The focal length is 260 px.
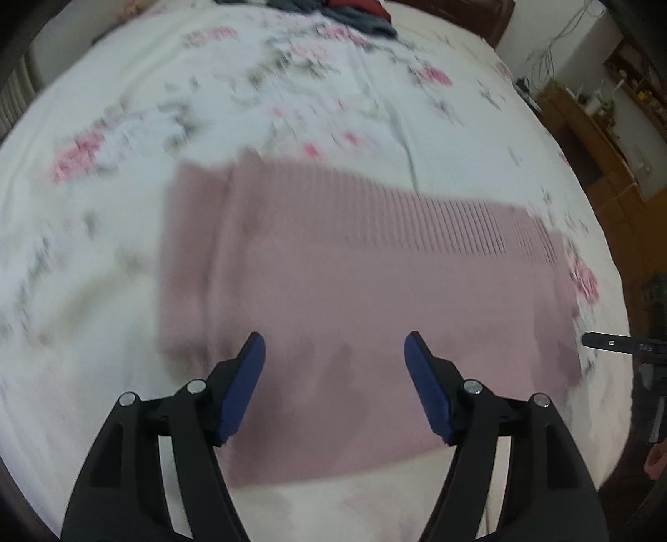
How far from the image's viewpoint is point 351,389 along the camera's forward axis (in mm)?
179

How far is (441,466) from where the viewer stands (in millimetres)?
162

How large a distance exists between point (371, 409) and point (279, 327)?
0.313 ft

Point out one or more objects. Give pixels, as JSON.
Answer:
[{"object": "floral sheet", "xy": [124, 124]}]

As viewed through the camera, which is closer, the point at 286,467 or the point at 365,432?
the point at 286,467

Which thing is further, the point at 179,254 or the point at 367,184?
the point at 367,184

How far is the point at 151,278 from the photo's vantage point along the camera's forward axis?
166mm

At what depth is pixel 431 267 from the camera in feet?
0.804

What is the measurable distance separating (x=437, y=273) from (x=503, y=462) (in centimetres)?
22.5

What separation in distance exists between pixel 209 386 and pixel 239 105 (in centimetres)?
33.7

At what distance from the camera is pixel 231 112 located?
0.854ft

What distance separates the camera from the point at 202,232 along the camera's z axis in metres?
0.190

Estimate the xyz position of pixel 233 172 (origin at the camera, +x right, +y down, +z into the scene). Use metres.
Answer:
(-0.097, -0.097, 0.219)

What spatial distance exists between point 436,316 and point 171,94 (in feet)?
1.492

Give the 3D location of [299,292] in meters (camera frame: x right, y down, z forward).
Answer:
(-0.028, 0.015, 0.202)

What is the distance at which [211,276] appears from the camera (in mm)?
184

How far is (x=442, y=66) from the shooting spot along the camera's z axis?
50.6 cm

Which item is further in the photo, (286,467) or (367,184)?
(367,184)
